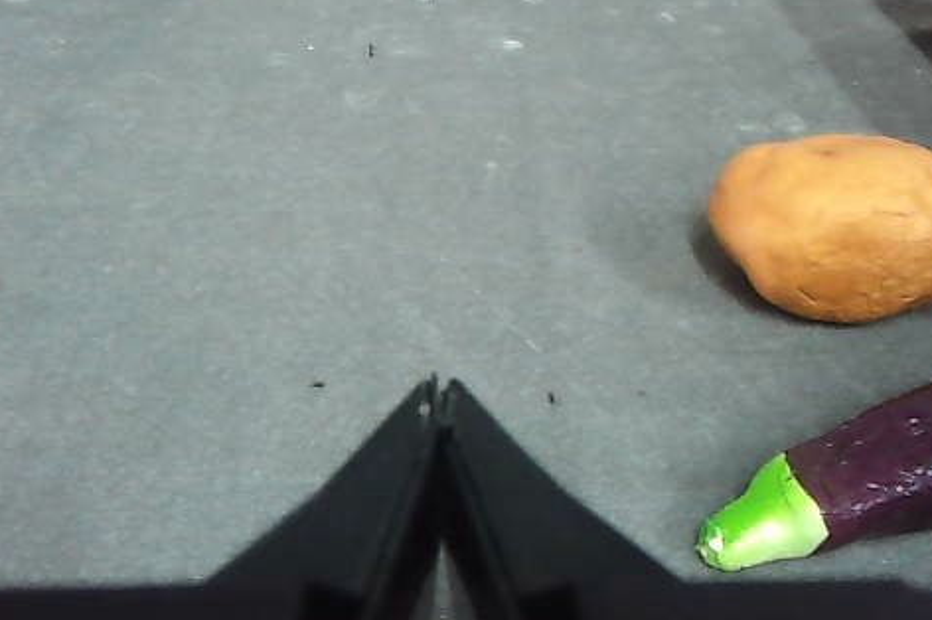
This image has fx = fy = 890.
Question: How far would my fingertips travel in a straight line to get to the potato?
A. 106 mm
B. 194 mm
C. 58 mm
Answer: B

